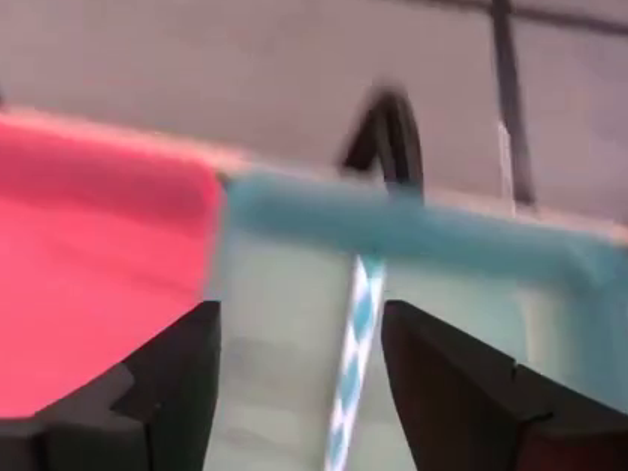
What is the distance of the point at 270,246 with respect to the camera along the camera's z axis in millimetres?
274

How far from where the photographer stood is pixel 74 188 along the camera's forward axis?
0.813ft

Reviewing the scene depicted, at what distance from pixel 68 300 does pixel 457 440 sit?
8.67 inches

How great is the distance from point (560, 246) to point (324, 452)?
0.151m

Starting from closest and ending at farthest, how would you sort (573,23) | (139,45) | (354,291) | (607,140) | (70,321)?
(70,321)
(354,291)
(139,45)
(607,140)
(573,23)

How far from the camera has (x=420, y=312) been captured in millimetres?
100

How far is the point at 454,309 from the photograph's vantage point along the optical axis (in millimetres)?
280

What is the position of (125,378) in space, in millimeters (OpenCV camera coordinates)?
(-27, 21, 67)

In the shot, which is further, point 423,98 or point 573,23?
point 573,23

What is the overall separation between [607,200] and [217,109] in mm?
1128

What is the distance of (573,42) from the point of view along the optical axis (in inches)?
68.28

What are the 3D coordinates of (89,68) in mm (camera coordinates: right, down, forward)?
(-640, -476, 1323)

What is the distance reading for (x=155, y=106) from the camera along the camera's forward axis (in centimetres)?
131.8

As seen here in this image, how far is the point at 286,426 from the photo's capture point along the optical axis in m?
0.238

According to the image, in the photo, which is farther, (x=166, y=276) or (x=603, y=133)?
(x=603, y=133)

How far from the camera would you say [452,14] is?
5.615ft

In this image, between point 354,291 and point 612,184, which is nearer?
point 354,291

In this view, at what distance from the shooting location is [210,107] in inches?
53.34

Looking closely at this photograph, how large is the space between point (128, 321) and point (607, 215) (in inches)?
59.27

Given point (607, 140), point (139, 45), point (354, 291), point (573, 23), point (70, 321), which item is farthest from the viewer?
point (573, 23)

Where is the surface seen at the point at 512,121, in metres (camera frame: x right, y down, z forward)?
(0.585, -0.342, 1.533)

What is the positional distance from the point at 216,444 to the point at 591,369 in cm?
18.4

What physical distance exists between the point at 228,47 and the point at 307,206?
4.497 feet
